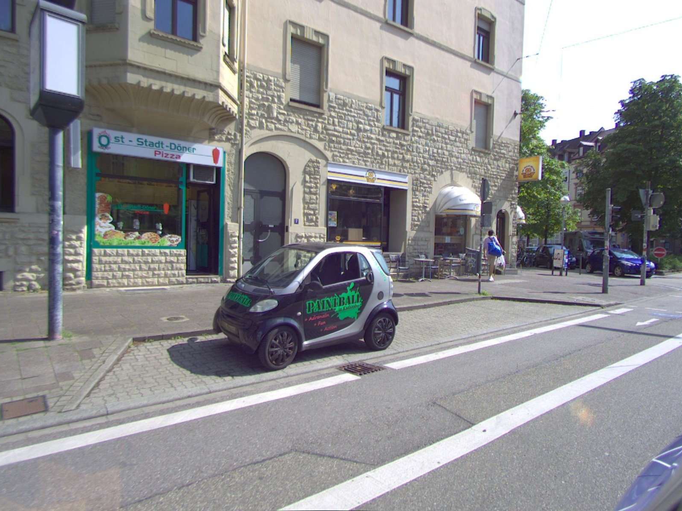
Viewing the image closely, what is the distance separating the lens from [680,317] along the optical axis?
32.6 feet

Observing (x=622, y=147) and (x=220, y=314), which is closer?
(x=220, y=314)

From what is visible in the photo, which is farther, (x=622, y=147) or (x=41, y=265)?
(x=622, y=147)

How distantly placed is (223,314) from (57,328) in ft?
7.12

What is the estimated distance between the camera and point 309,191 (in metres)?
12.8

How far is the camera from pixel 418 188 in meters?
15.7

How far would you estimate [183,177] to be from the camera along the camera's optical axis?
10403mm

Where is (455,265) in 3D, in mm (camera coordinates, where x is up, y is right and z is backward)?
(-384, 4587, -17102)

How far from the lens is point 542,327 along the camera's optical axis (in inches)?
332

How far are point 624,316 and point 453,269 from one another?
287 inches

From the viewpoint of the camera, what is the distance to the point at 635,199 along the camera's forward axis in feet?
110

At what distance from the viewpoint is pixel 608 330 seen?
8171 mm

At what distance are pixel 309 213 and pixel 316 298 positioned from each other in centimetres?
758

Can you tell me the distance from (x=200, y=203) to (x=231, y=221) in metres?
1.67

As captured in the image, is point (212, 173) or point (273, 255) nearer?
point (273, 255)

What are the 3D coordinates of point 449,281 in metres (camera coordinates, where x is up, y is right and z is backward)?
(-0.83, 3.62, -14.39)

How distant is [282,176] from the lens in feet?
41.2

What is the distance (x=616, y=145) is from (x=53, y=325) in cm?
3773

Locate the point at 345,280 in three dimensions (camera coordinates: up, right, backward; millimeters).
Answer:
(-335, 52, -5900)

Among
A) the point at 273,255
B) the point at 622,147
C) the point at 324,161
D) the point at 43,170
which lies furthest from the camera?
the point at 622,147

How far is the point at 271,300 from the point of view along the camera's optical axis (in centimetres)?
544

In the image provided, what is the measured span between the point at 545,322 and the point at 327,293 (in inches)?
224

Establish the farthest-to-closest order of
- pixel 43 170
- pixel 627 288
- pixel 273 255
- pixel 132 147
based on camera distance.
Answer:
1. pixel 627 288
2. pixel 132 147
3. pixel 43 170
4. pixel 273 255
